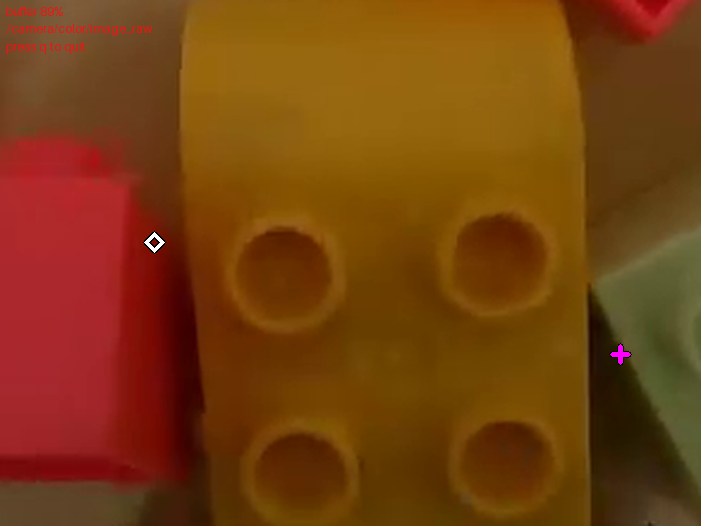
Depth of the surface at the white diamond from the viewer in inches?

2.9

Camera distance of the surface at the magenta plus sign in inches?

3.2

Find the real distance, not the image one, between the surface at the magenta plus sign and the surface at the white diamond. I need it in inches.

1.6

